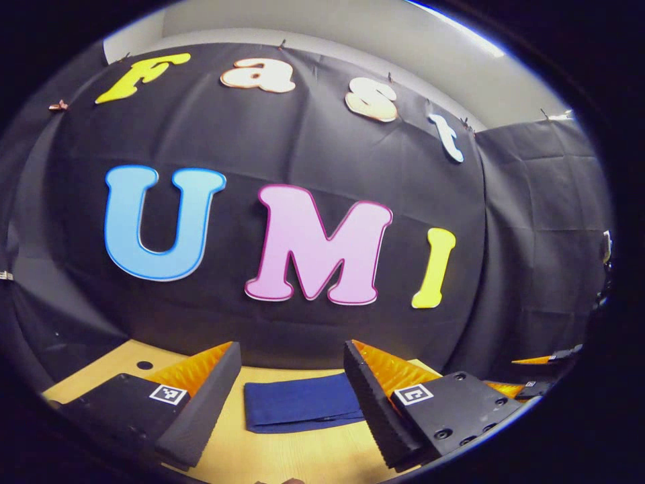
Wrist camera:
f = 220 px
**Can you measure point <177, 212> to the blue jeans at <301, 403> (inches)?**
roughly 24.4 inches

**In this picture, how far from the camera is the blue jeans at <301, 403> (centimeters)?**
roughly 39.7 centimeters

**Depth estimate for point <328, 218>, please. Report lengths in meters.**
roughly 0.526 meters

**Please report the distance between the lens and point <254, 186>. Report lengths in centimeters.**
roughly 47.3 centimeters

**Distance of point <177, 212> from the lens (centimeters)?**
roughly 41.3 centimeters

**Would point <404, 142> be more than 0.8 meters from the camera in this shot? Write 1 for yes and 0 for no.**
0

